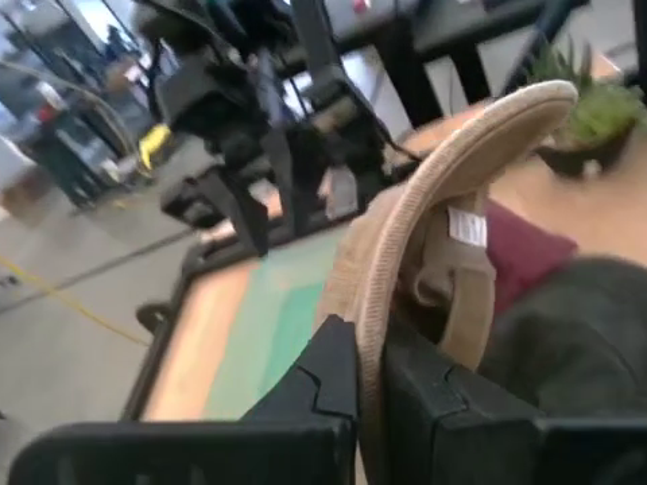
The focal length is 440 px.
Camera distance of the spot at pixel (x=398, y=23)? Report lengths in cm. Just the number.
84.7
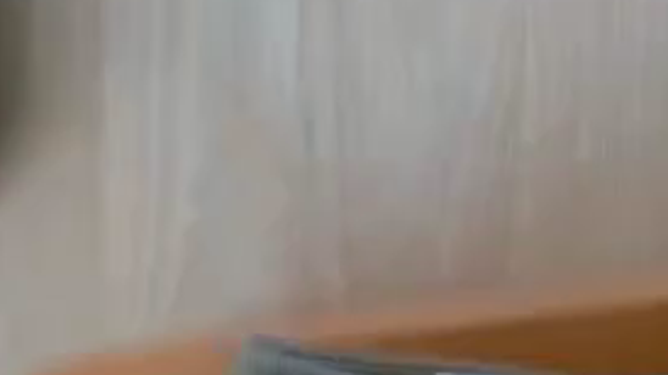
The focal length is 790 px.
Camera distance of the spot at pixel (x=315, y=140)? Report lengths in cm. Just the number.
17.7
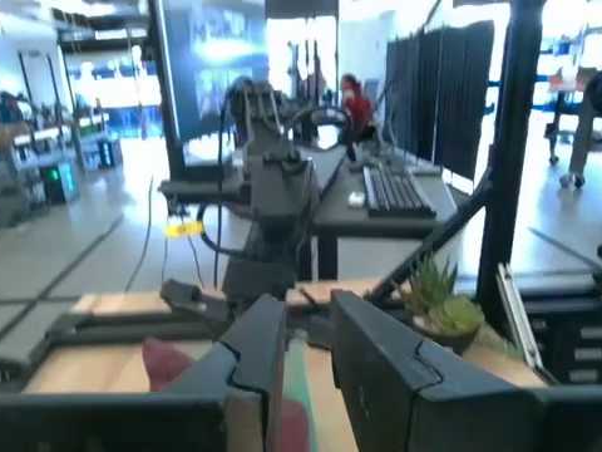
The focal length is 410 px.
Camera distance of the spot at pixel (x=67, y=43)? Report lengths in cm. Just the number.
461.6
